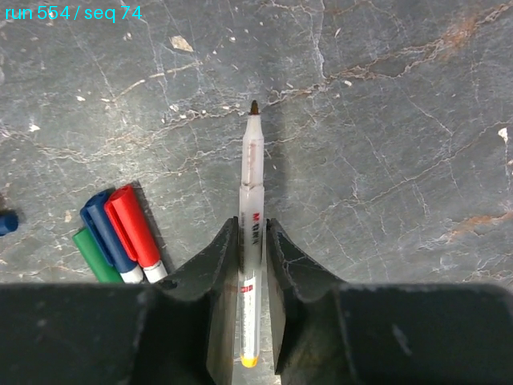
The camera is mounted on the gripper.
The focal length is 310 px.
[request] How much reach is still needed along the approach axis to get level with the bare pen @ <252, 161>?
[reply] 0.008 m or so.
